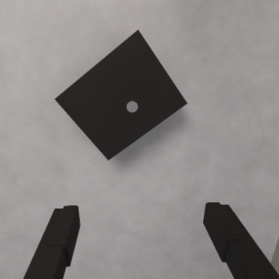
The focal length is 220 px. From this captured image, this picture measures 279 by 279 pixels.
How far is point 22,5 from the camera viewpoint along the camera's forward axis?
1.283ft

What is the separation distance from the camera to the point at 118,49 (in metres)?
0.353

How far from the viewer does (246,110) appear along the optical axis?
492 mm

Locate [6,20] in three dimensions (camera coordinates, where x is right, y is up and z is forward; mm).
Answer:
(-252, 225, 397)

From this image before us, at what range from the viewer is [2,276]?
0.597m

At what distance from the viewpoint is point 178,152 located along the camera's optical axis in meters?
0.513

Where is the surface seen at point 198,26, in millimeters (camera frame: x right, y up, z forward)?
(113, 221, 428)

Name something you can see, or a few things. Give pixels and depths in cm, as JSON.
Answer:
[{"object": "box", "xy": [114, 92], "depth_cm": 37.5}, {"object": "coin", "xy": [132, 106], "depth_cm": 38.4}]

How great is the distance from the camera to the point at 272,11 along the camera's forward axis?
43.1 cm

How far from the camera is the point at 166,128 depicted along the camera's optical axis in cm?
49.1

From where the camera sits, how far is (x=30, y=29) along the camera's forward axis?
405 mm

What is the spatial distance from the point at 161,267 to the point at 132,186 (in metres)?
0.280

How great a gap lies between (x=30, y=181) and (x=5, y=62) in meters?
0.271
